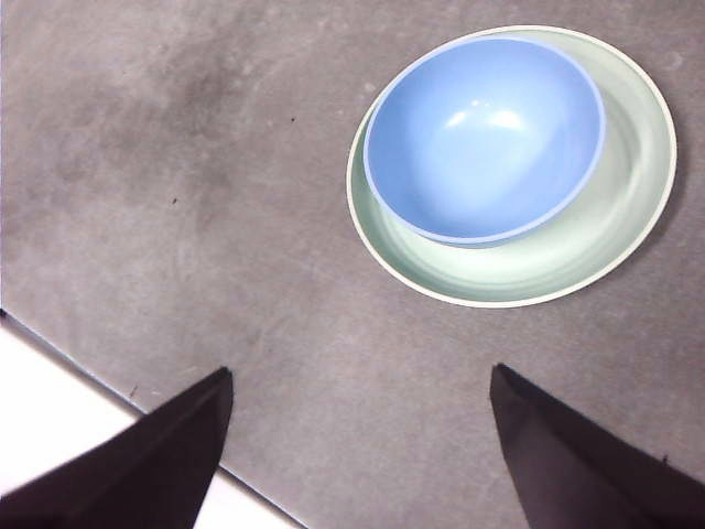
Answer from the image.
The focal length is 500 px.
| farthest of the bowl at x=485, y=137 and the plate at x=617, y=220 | The bowl |
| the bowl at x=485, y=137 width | 5.5 inches |
